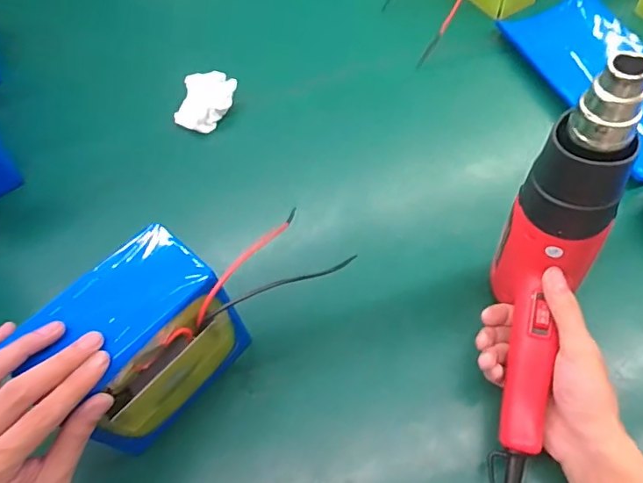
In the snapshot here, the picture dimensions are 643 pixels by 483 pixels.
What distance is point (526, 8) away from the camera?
27.67 inches

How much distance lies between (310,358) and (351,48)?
0.43 meters

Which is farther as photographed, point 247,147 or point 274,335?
point 247,147

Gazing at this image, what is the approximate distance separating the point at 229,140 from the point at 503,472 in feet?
1.56

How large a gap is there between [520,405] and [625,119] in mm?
221

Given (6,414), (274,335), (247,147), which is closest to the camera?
(6,414)

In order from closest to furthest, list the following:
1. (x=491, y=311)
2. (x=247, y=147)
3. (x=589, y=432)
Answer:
1. (x=589, y=432)
2. (x=491, y=311)
3. (x=247, y=147)

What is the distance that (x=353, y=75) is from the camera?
0.68 meters

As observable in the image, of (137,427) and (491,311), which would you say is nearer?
(137,427)

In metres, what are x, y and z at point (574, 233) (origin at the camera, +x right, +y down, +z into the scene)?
(0.178, -0.006, 0.349)

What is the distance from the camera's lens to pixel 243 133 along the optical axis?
0.65 metres

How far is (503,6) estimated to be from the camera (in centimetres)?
68.0

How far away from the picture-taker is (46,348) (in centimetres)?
34.0

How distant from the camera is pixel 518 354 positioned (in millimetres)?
393

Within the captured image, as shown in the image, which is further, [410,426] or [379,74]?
[379,74]

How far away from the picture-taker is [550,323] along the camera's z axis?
0.38 m

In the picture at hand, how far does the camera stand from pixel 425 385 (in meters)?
0.47

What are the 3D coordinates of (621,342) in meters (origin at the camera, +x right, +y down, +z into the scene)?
(0.318, 0.107, 0.523)

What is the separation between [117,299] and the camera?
35.4 centimetres

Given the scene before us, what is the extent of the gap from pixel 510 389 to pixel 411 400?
104mm

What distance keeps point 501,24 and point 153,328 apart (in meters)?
0.61

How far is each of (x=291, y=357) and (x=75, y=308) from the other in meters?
0.21

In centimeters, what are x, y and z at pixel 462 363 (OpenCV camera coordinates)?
(13.3, 11.4, 47.1)
